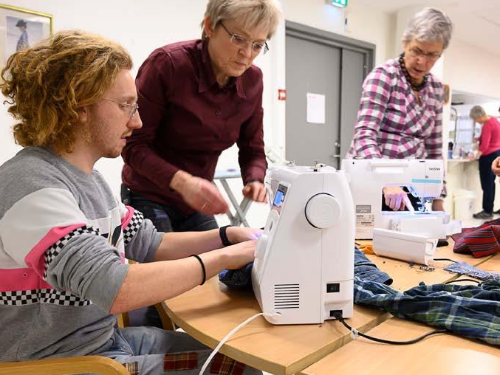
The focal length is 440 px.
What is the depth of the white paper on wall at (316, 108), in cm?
467.6
